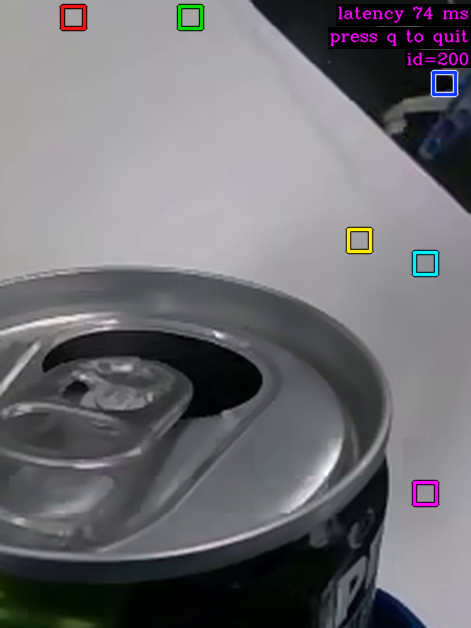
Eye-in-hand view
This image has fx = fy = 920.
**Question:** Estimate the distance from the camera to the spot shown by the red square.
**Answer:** 60.8 cm.

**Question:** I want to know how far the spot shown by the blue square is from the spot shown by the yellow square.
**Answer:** 218.9 cm.

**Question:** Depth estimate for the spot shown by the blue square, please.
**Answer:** 270.2 cm.

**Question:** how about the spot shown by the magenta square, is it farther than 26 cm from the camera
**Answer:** Yep.

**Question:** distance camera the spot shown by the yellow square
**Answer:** 66.2 cm.

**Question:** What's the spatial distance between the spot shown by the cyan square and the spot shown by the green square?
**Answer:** 25.3 cm.

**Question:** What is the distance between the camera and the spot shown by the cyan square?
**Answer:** 69.3 cm.

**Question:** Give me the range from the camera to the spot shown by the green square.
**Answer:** 68.9 cm.

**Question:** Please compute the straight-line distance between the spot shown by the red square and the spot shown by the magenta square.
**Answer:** 38.1 cm.

